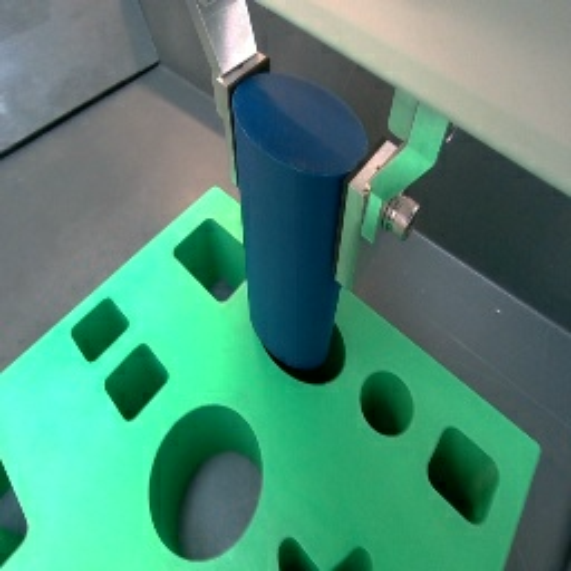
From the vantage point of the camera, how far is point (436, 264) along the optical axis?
282mm

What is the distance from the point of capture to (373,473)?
0.521ft

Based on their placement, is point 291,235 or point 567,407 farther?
point 567,407

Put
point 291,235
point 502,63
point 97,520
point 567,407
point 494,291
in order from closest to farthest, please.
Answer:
point 502,63 → point 291,235 → point 97,520 → point 567,407 → point 494,291

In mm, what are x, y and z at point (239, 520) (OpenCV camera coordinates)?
(-22, 99, 195)

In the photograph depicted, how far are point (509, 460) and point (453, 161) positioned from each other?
166 mm

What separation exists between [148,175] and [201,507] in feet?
0.850

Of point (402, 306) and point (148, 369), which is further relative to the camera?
point (402, 306)

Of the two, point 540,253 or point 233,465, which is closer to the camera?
point 233,465

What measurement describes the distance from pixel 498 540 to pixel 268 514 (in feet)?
0.316

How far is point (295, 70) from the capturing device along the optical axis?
32.9 cm

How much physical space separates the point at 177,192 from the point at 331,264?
0.244 meters

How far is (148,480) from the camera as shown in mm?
161

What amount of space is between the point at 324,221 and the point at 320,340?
0.064 m

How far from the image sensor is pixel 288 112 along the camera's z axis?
4.94 inches

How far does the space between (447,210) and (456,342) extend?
0.266ft

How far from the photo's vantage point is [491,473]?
0.161 m

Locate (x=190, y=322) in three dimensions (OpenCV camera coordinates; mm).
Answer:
(-52, 16, 204)

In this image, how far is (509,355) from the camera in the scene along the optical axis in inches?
9.45

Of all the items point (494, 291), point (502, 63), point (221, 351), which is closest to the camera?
point (502, 63)

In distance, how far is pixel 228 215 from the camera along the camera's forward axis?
0.249 meters

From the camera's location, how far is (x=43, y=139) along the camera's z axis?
0.402 metres

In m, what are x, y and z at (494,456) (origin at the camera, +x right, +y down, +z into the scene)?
(0.100, 0.060, 0.160)
